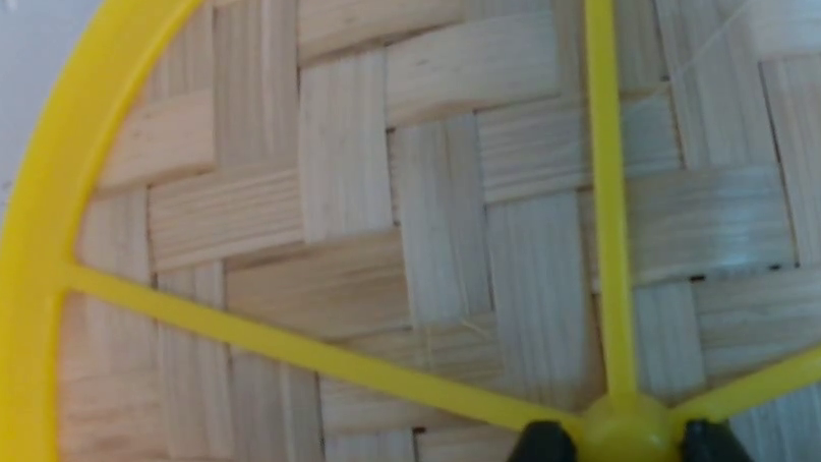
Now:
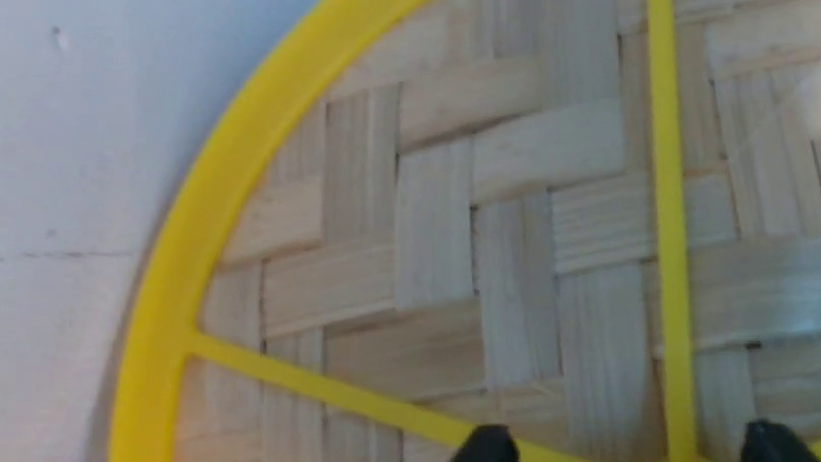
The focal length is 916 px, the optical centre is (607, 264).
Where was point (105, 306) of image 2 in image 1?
hidden
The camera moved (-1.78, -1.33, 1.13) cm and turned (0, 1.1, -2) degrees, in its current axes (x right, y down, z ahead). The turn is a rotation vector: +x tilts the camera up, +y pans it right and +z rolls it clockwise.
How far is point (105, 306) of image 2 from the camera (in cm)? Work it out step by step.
In image 1: hidden, so can't triangulate
Depth ~ 18.8 cm
